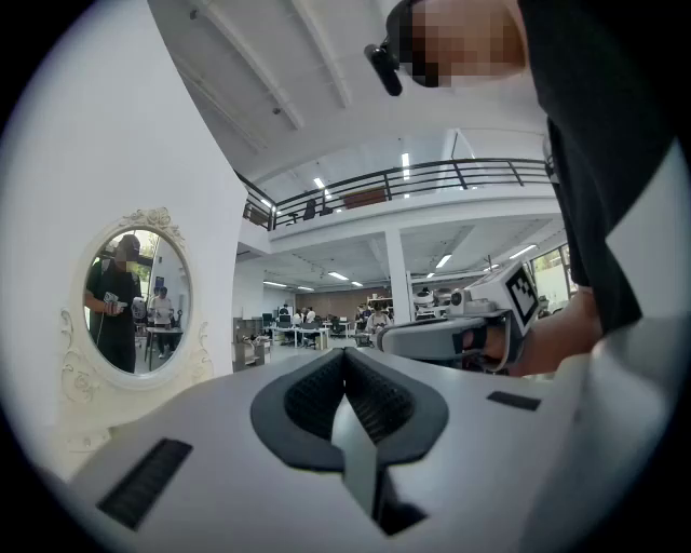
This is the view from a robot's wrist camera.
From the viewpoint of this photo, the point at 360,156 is 367.0cm away.
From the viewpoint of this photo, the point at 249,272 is 396.2cm away.
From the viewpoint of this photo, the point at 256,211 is 312.1cm away.
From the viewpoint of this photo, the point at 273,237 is 311.5cm away.
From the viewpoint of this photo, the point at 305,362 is 8.3cm away.
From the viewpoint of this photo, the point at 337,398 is 9.4cm away.
